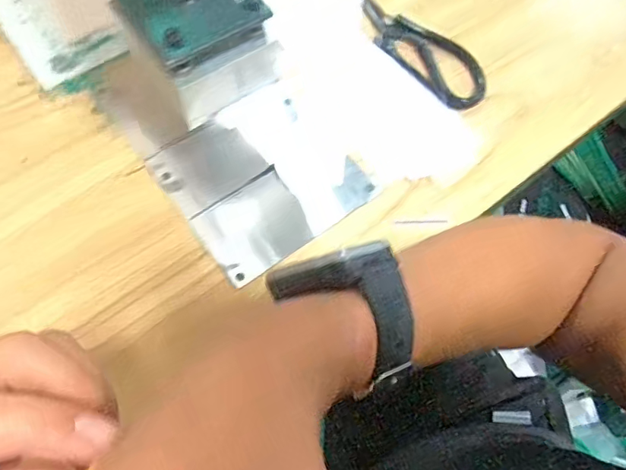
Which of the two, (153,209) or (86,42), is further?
(86,42)

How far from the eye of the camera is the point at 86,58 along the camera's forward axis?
0.469 meters

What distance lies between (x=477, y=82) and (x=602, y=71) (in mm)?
126

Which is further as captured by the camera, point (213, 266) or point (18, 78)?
point (18, 78)

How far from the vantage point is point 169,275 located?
1.259ft

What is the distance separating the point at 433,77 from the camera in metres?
0.468

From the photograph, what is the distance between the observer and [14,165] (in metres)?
0.429

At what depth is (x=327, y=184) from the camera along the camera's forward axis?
1.534ft

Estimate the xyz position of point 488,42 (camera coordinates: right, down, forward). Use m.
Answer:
(0.179, -0.196, 0.511)

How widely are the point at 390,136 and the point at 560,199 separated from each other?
615 mm

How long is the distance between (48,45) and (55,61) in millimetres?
24

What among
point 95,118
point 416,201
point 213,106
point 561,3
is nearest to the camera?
point 213,106

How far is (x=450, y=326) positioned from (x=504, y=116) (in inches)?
9.96

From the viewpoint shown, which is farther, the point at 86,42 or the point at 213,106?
the point at 86,42

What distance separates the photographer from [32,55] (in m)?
0.471

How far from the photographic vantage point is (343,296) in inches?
7.12

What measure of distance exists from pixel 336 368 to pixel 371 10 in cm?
43.1

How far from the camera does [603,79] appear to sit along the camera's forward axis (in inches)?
18.60

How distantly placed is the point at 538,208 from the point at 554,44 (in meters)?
0.514

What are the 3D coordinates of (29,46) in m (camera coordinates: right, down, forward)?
(-0.270, -0.180, 0.476)

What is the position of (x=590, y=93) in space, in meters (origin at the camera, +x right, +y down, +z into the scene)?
(0.259, -0.132, 0.469)

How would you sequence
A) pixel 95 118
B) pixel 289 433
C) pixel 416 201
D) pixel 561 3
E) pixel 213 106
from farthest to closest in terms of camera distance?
pixel 561 3 > pixel 95 118 > pixel 416 201 > pixel 213 106 > pixel 289 433

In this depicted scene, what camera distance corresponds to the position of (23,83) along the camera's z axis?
457 millimetres
